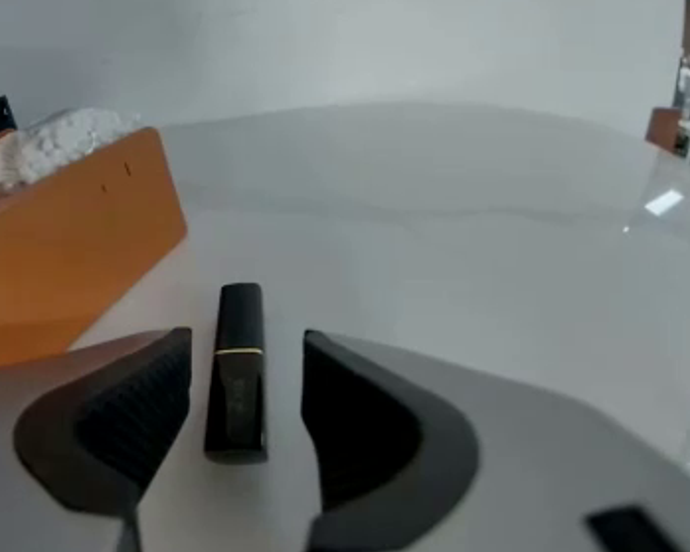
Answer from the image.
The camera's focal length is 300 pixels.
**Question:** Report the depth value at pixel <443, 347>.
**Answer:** 150 mm

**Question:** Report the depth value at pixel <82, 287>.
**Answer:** 116 mm

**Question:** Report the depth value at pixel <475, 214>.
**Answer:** 230 mm

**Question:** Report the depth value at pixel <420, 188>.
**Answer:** 254 mm

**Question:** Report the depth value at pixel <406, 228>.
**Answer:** 213 mm

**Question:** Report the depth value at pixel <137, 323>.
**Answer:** 135 mm

